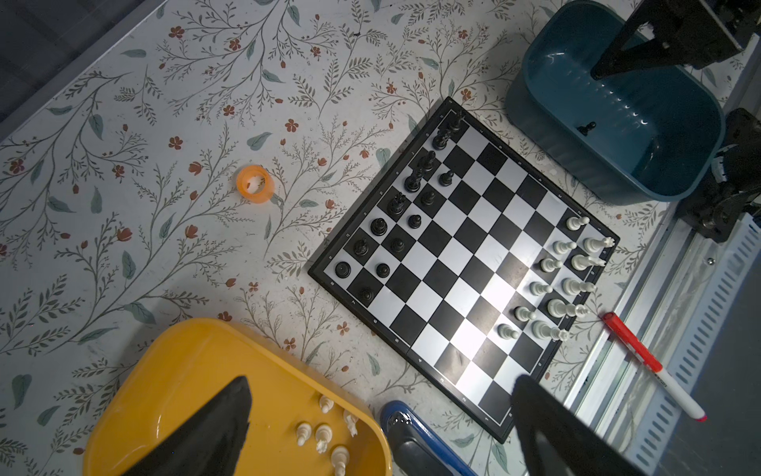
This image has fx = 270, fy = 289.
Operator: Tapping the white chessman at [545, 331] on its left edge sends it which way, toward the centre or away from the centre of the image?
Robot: away from the centre
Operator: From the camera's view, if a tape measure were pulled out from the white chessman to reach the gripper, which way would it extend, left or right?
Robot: left
